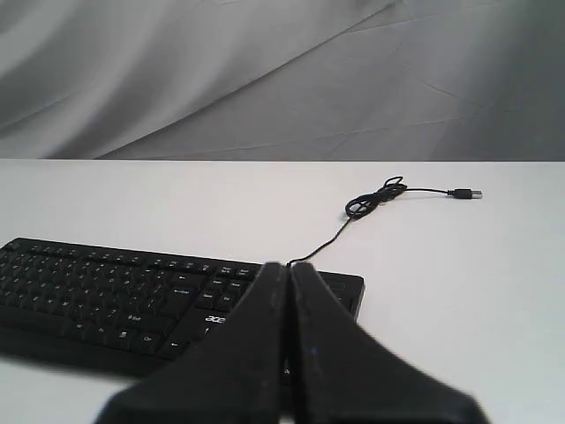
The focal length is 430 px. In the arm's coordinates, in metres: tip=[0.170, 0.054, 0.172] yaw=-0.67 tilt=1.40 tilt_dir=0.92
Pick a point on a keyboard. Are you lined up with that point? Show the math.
Keyboard: at (116, 311)
Spot straight below the gripper: below the picture
Gap right in the picture: about -0.171 m
Gap up in the picture: about 0.203 m
Picture right, in the arm's axes = (cos(yaw), sin(yaw)) = (cos(-0.67), sin(-0.67)) = (0.784, -0.621)
Picture up, in the arm's axes = (-sin(yaw), cos(yaw)) = (0.621, 0.784)
Move = gap right * picture right + gap up * picture up = -0.171 * (0.784, -0.621) + 0.203 * (0.621, 0.784) = (-0.008, 0.265) m
Goal = tip + move = (0.170, 0.054) + (-0.008, 0.265) = (0.162, 0.319) m
Length of the move = sqrt((-0.008)^2 + 0.265^2) = 0.265 m
Lined up (within 0.02 m)? 0.265 >= 0.02, so no
